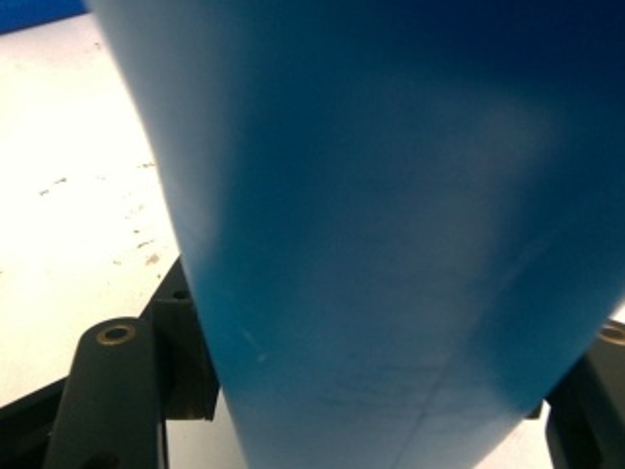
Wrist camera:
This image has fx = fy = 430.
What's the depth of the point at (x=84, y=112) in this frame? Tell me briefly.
Close to 25.2 cm.
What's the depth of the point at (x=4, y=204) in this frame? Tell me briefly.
Close to 20.4 cm.
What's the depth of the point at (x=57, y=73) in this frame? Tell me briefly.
Close to 27.7 cm.
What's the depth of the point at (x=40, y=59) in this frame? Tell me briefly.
Close to 28.7 cm.
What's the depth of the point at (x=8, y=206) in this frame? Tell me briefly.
Close to 20.3 cm.
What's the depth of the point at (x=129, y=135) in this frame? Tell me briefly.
Close to 24.0 cm.
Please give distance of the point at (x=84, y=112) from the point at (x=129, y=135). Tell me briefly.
Looks like 4.0 cm.
